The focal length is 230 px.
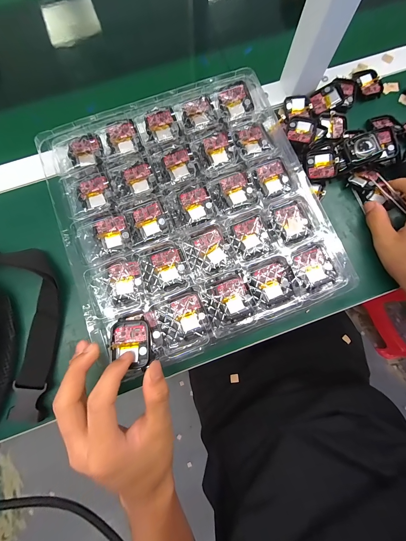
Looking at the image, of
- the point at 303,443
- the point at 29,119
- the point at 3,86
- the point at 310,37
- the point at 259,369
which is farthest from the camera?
the point at 29,119

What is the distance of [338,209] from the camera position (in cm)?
31.0

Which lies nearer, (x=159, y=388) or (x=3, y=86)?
(x=159, y=388)

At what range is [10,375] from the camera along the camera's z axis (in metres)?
0.262

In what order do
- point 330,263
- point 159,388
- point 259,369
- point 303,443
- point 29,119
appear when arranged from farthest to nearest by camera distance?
1. point 29,119
2. point 259,369
3. point 303,443
4. point 330,263
5. point 159,388

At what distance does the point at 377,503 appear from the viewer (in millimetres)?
254

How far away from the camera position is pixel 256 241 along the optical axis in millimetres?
251

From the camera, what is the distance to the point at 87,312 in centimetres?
21.9

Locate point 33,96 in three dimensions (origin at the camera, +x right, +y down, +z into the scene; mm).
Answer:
(-649, -666, 867)

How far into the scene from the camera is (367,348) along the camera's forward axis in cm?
99.8

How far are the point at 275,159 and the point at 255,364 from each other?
1.145 feet

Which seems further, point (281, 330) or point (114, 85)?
point (114, 85)

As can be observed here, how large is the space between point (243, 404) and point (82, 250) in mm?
366

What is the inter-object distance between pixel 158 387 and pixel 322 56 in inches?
16.82

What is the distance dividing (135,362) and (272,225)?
0.638 feet

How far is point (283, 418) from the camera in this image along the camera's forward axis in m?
0.346

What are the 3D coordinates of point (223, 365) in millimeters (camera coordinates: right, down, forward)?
(42, 196, 467)

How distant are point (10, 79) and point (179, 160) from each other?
1005 mm

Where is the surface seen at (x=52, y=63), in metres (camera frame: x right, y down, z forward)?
(-0.561, -0.774, 0.847)

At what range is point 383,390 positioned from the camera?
3.082 feet

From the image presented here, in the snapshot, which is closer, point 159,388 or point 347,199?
point 159,388

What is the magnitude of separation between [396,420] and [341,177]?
374 mm

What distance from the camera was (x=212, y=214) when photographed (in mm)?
260
